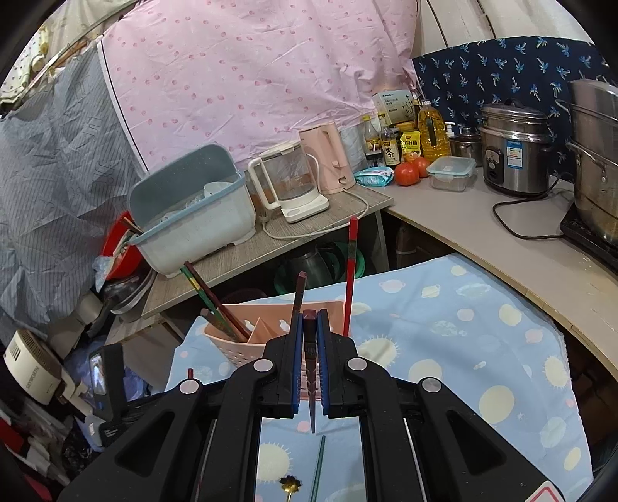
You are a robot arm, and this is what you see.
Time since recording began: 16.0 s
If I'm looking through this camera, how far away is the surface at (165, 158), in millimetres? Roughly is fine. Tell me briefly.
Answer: 710 mm from the camera.
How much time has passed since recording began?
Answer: 16.0 s
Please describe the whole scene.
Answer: This is a cluttered kitchen area with a table in front covered by a light blue patterned cloth, where a pink basket holds some chopsticks. Behind it, counters hold a kettle, a plastic tub, bottles, tomatoes and metal cookers. A pink cloth and a dark blue patterned cloth hang at the back.
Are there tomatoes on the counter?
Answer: Yes, there are.
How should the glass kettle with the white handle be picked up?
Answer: Grip it by its white handle and keep it upright so the glass doesn't knock against anything.
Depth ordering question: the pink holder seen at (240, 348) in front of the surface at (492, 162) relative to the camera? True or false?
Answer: True
